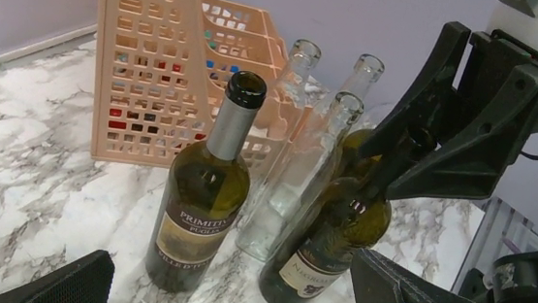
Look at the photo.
lateral move to align with the bottle seen at 208,179 ... 26 mm to the left
tool tip to the bottle seen at 208,179 along axis ... 161 mm
